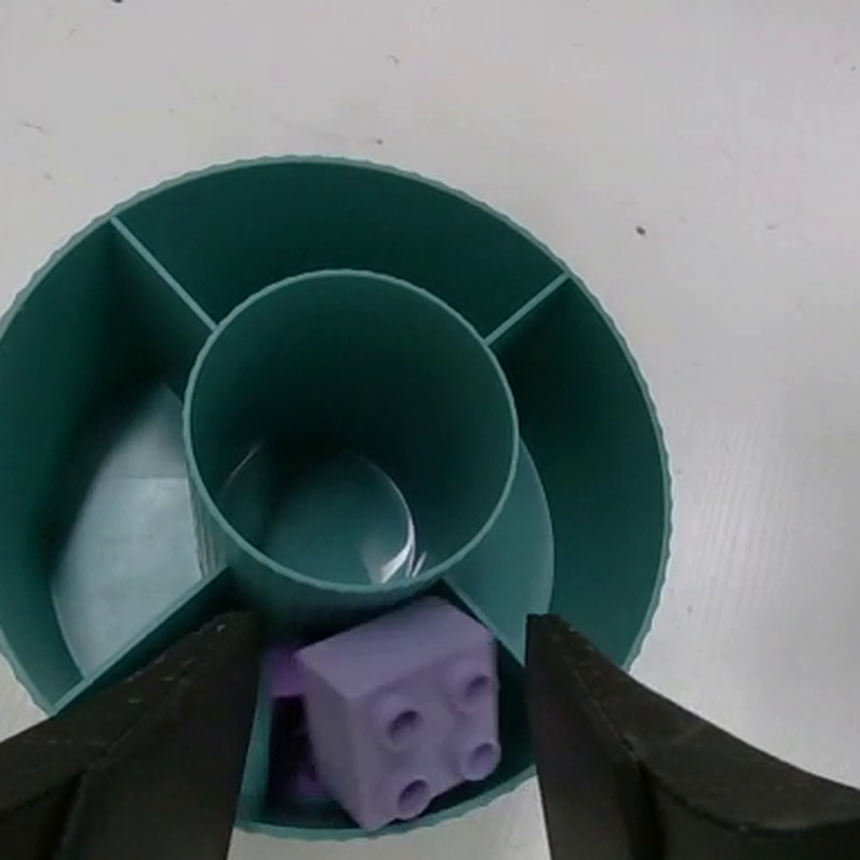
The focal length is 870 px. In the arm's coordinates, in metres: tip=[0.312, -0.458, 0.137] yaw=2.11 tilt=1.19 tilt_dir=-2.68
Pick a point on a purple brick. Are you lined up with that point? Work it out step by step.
Purple brick: at (400, 690)
Where the gripper would land if lowered straight down: (373, 647)
Offset right in the image ≈ 0.005 m
Offset up in the image ≈ -0.009 m
Image right, in the arm's axes = (cos(yaw), sin(yaw)) = (cos(2.11), sin(2.11)) = (-0.513, 0.858)
Image up, in the arm's axes = (-sin(yaw), cos(yaw)) = (-0.858, -0.513)
Move = offset right × image right + offset up × image up = 0.005 × (-0.513, 0.858) + (-0.009) × (-0.858, -0.513) = (0.005, 0.009) m
New position = tip + move = (0.312, -0.458) + (0.005, 0.009) = (0.317, -0.449) m
Length of the move = √(0.005² + 0.009²) = 0.010 m
Lined up (within 0.02 m)? 0.010 < 0.02, so yes
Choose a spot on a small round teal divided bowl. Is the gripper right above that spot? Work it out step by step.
Small round teal divided bowl: at (118, 524)
Where the gripper would land if lowered straight down: (373, 647)
Offset right in the image ≈ -0.065 m
Offset up in the image ≈ 0.053 m
Image right, in the arm's axes = (cos(yaw), sin(yaw)) = (cos(2.11), sin(2.11)) = (-0.513, 0.858)
Image up, in the arm's axes = (-sin(yaw), cos(yaw)) = (-0.858, -0.513)
Move = offset right × image right + offset up × image up = -0.065 × (-0.513, 0.858) + 0.053 × (-0.858, -0.513) = (-0.012, -0.083) m
New position = tip + move = (0.312, -0.458) + (-0.012, -0.083) = (0.300, -0.541) m
Length of the move = √((-0.012)² + (-0.083)²) = 0.084 m
Lined up (within 0.02 m)? 0.084 ≥ 0.02, so no
